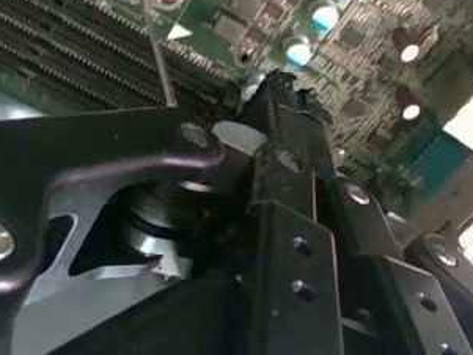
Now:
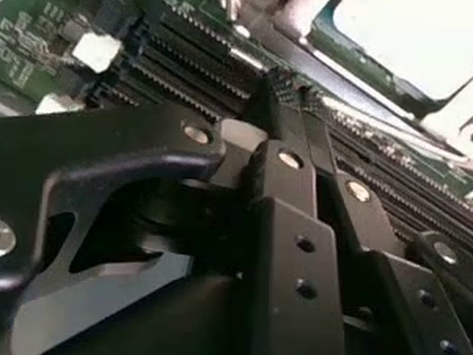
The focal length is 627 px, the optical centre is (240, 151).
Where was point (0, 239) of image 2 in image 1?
on the gripper
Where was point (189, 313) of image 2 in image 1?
on the gripper
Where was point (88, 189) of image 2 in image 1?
on the gripper
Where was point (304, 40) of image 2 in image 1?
out of view
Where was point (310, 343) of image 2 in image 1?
on the gripper
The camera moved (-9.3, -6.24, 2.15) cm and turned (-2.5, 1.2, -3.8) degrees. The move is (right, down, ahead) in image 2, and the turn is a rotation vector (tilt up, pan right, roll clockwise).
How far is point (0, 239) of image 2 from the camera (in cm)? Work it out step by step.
Same point in image 1: it moves with the camera, so can't triangulate
Estimated depth: about 7.0 cm
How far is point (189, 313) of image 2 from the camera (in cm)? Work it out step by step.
Same point in image 1: it moves with the camera, so can't triangulate
Estimated depth: about 7.9 cm
